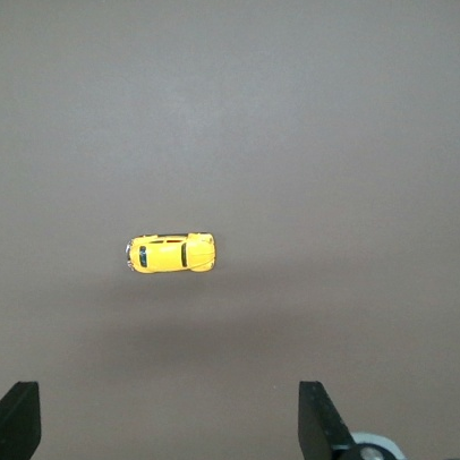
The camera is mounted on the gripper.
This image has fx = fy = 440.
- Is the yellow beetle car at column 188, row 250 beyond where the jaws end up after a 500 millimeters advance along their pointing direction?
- No
